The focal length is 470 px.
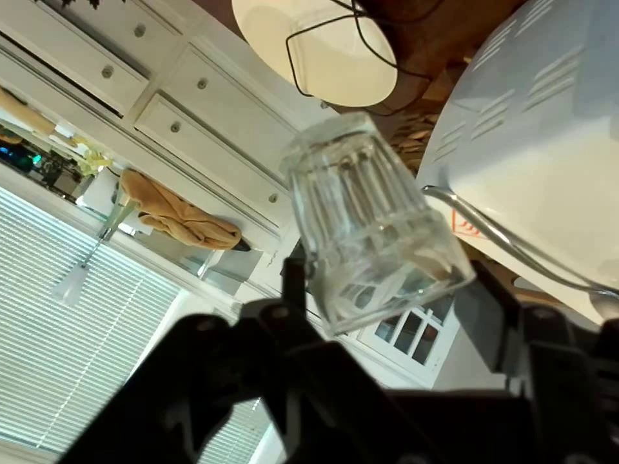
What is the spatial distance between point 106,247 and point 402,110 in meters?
1.525

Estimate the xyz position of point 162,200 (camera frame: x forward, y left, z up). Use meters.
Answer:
(1.628, 0.510, 0.111)

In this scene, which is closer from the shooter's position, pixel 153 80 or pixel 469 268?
pixel 469 268

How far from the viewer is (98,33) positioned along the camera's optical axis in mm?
1434

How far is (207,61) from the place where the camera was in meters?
1.600

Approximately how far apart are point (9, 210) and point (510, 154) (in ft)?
6.168

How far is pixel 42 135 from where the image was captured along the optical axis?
160.7 cm

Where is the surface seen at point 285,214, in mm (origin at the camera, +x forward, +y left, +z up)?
(1778, 92, 64)

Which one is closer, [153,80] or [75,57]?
[75,57]

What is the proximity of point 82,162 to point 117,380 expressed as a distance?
0.876 m

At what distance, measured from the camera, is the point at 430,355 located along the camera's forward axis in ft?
7.079

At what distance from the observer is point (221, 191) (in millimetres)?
1669

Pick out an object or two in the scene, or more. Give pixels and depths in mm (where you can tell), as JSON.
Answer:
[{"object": "clear glass", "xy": [352, 187]}, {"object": "curved metal utensil", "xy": [512, 243], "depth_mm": 337}]

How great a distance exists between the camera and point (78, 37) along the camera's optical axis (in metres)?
1.390

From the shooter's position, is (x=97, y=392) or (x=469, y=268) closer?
(x=469, y=268)

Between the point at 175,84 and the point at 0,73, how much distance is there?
50.2 cm

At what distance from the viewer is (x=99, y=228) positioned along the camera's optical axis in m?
1.796

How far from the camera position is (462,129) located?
13.40 inches
